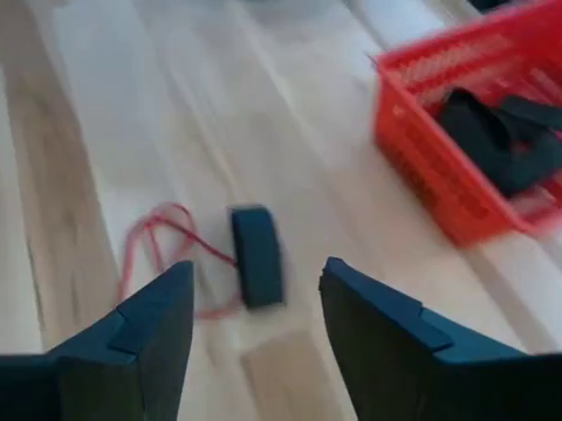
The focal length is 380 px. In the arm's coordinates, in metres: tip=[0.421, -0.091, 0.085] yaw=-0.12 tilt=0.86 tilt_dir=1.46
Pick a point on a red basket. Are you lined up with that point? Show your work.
Red basket: pixel (500, 130)
Spot straight below the gripper: (250, 336)
Error right in the picture ≈ 0.147 m
Error up in the picture ≈ 0.109 m
Picture right, in the arm's axes = (cos(yaw), sin(yaw)) = (cos(-0.12), sin(-0.12)) = (0.993, -0.120)
Picture up, in the arm's axes = (-sin(yaw), cos(yaw)) = (0.120, 0.993)
Move = error right × picture right + error up × picture up = 0.147 × (0.993, -0.120) + 0.109 × (0.120, 0.993) = (0.159, 0.091) m
New position = tip + move = (0.421, -0.091) + (0.159, 0.091) = (0.580, 0.000) m
Distance to move = √(0.159² + 0.091²) = 0.183 m
Lined up (within 0.02 m)? 0.183 ≥ 0.02, so no
